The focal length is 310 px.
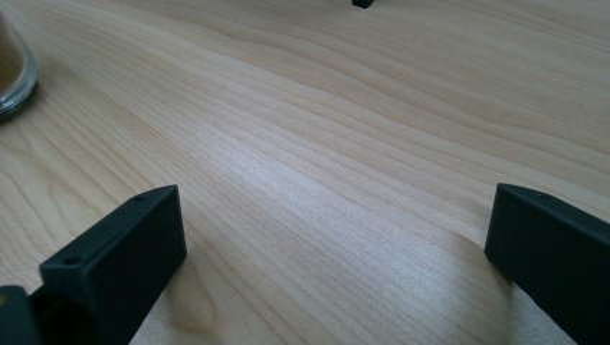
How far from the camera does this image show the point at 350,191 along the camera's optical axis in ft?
0.41

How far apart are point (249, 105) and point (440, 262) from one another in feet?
0.36

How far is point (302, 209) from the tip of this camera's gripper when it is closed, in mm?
15

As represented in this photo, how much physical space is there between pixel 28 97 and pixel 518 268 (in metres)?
0.22

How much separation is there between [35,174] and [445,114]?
0.19 m

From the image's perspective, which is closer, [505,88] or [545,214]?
[545,214]

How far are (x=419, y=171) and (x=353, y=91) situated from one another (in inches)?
2.27

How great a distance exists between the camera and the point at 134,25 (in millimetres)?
204

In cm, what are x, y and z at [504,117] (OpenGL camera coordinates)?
(9.9, 2.7, -15.4)

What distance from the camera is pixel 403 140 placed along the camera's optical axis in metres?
0.14

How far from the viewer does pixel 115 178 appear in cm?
12.9

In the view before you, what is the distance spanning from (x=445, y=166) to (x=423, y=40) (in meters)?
0.10

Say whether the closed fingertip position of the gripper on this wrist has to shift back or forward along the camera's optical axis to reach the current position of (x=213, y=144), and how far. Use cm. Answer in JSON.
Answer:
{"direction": "forward", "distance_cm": 2.9}

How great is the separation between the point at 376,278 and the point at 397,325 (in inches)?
0.61

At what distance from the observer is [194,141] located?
0.14 meters

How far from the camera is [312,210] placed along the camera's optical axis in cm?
12.1

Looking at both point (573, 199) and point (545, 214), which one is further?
point (573, 199)

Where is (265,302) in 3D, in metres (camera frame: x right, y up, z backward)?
(-0.013, -0.042, -0.101)

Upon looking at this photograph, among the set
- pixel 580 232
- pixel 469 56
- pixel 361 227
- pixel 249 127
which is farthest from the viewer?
pixel 469 56

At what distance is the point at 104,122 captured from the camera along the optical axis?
14.9 cm

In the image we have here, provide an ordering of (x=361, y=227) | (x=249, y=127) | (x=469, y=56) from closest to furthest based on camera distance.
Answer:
1. (x=361, y=227)
2. (x=249, y=127)
3. (x=469, y=56)

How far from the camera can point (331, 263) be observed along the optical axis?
4.28 inches

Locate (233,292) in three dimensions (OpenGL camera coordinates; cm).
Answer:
(-2.3, -4.0, -10.2)

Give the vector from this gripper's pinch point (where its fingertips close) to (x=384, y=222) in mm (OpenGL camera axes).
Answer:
(22, -12, -6)

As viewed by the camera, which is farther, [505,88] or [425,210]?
[505,88]

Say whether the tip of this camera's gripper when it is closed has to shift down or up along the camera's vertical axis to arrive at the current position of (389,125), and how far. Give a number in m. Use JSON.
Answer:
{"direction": "up", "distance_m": 0.029}

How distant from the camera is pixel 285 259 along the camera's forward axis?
0.11 metres
